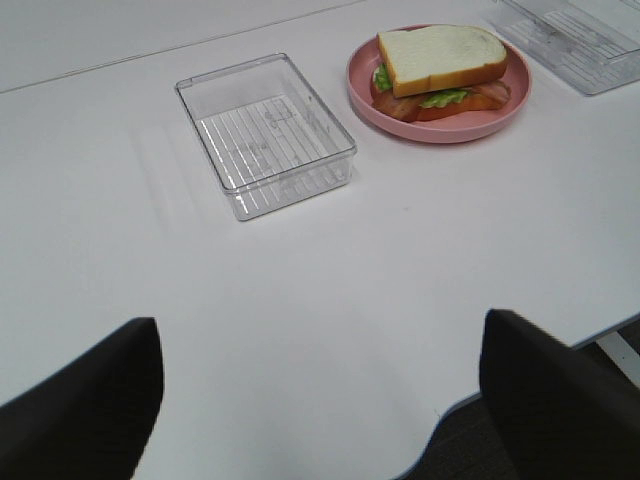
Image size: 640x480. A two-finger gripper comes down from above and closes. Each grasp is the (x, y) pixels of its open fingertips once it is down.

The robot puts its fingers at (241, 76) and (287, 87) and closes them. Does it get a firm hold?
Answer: No

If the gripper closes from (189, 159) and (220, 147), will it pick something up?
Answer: Yes

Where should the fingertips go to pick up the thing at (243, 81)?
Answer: [[292, 120], [335, 107]]

